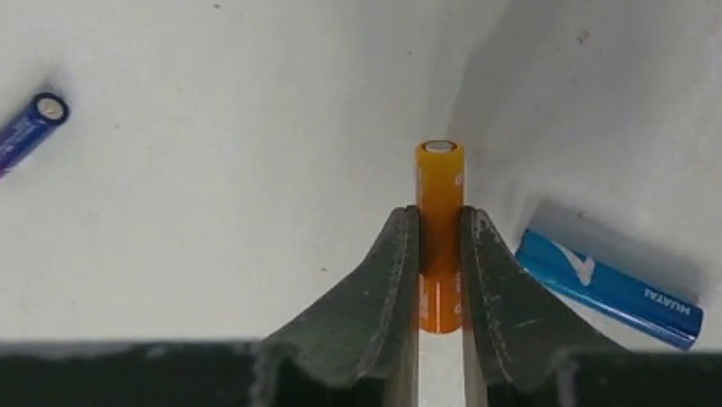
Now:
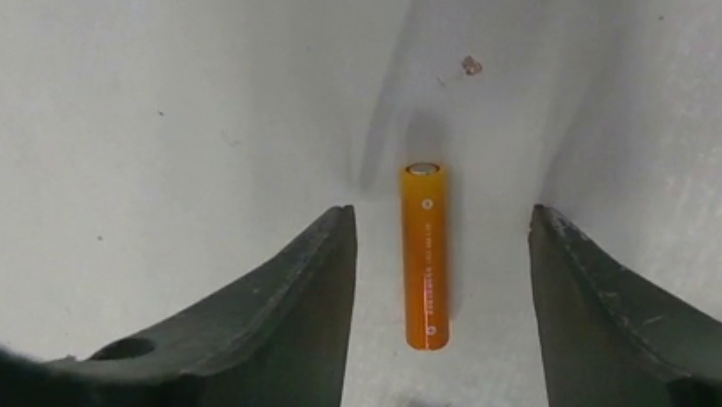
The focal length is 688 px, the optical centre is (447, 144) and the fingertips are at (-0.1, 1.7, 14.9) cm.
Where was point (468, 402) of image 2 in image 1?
[605, 209]
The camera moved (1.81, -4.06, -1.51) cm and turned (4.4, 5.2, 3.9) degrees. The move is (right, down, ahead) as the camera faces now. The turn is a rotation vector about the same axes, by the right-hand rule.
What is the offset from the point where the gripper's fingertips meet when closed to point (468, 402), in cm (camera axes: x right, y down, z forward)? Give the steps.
Same point in image 1: (605, 209)
Lens distortion: small
Without the rotation = (605, 209) rotated by (-4.4, -5.2, -3.9) degrees = (547, 252)
Disparity in y = 252 − 402 = -150 px
Pixels from centre = 252 − 144 = 108 px
Depth = (focal length × move down − pixels from centre × move ahead) ÷ disparity = (688 × (-4.06) − 108 × (-1.51)) ÷ (-150) = (-2793.28 − (-163.08)) ÷ (-150) = -2630.2 ÷ (-150) = 17.5 cm
Right of the camera = (x − centre x) × depth ÷ focal length = (468 − 447) × 17.5 ÷ 688 = 0.5 cm
Down from the camera = (y − centre y) × depth ÷ focal length = (402 − 144) × 17.5 ÷ 688 = 6.6 cm
From the fingertips = (right, down, depth) − fingertips = (0.5, 6.6, 17.5) − (-0.1, 1.7, 14.9) = (0.6, 4.9, 2.6) cm
Between the fingers? no
